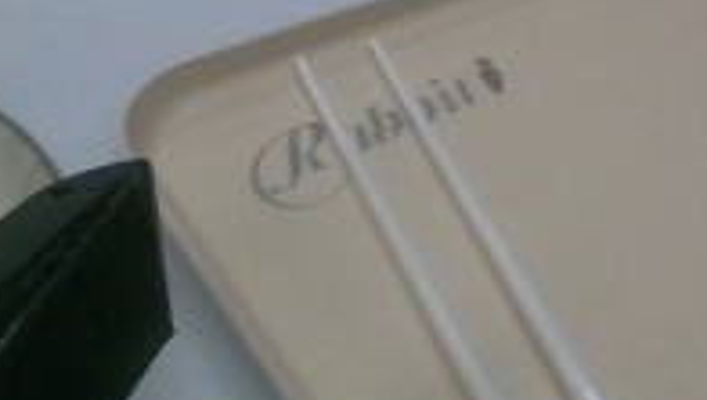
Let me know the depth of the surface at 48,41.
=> 28.2 cm
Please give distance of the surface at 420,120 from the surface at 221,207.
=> 7.0 cm
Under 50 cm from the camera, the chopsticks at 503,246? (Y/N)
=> Y
